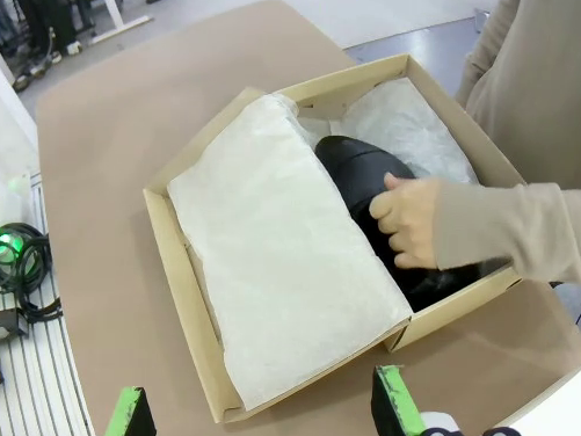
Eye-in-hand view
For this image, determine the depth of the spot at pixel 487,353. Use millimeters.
435
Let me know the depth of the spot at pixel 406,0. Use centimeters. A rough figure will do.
223
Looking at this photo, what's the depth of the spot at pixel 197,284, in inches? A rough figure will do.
21
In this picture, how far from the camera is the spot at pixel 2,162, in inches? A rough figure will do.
84
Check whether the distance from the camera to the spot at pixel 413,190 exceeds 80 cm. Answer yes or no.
no
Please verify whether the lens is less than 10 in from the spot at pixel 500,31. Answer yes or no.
no
